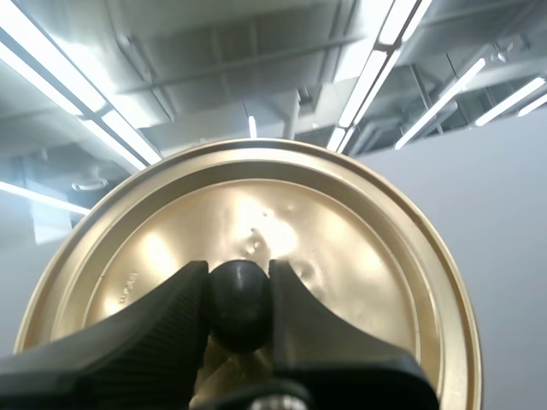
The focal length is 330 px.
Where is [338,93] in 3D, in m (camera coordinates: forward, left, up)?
(2.771, -0.486, 0.922)

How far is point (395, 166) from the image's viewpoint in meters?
0.490

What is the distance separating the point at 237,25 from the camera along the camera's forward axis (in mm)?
1729

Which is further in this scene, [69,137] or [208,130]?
[208,130]

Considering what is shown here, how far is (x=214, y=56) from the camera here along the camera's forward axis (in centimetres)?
189.5

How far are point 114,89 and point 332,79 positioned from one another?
139.8 cm

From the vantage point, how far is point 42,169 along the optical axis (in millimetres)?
2679

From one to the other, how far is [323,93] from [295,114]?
1.047ft

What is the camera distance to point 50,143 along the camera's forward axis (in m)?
2.213

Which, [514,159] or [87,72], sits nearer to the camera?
[514,159]

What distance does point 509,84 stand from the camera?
3355mm

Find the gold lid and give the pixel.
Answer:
(342, 230)

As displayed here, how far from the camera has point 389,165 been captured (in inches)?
19.36

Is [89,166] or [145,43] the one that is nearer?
[145,43]

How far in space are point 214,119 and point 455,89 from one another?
2200mm

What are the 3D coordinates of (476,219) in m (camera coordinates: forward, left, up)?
(0.474, -0.283, -0.023)

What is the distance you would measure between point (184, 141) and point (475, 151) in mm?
2586

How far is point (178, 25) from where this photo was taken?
1660 mm
